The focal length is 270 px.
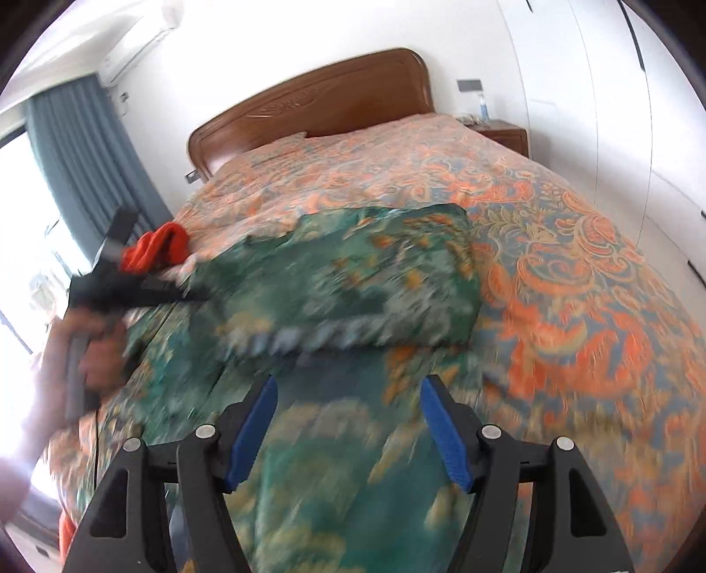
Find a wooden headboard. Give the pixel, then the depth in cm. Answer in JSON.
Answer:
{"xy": [318, 102], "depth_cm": 136.4}

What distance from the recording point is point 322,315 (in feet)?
0.841

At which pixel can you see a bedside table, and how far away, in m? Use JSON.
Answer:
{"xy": [503, 132], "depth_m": 1.198}

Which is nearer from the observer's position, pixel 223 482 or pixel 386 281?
pixel 223 482

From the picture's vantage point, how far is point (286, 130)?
57.96 inches

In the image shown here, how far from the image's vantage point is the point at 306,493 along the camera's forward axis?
152 mm

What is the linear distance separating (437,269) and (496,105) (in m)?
1.989

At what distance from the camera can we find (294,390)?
8.80 inches

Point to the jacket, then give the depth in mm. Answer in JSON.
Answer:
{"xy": [353, 282], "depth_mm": 276}

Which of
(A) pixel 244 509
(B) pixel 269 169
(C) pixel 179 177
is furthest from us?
(C) pixel 179 177

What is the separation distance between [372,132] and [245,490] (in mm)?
1454

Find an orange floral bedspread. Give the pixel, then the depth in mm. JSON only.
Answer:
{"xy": [574, 273], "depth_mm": 224}

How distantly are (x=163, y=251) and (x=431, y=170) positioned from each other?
83.1 centimetres

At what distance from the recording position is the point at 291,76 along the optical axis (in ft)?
4.274

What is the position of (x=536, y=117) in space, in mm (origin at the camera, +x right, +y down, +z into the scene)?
(1279, -1290, 1186)

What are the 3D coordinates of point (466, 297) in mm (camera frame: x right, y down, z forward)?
(107, -7, 233)

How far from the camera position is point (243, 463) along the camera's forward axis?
6.8cm

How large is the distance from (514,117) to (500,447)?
2233mm

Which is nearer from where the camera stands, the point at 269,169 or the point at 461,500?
the point at 461,500

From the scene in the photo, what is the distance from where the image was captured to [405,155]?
695 millimetres

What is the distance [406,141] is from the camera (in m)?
0.863

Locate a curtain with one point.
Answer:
[84,159]
